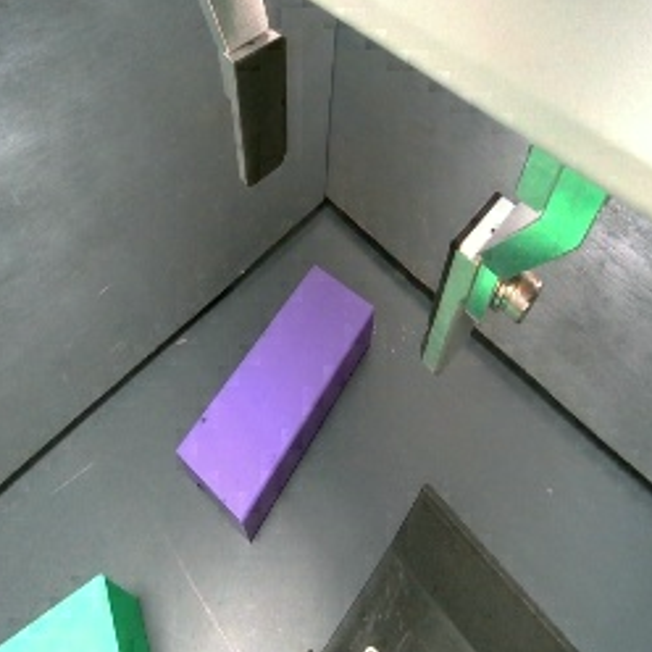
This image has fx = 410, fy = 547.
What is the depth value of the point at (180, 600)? 25.3 centimetres
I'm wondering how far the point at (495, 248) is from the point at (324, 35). 35.2 centimetres
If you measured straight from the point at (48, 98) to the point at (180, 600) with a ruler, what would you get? 27.0 centimetres
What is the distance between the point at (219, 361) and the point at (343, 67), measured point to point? 24.2 centimetres
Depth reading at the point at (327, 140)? 40.4 centimetres
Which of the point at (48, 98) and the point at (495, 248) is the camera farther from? The point at (48, 98)
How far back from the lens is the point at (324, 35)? 39.6 centimetres
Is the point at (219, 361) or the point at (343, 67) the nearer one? The point at (219, 361)
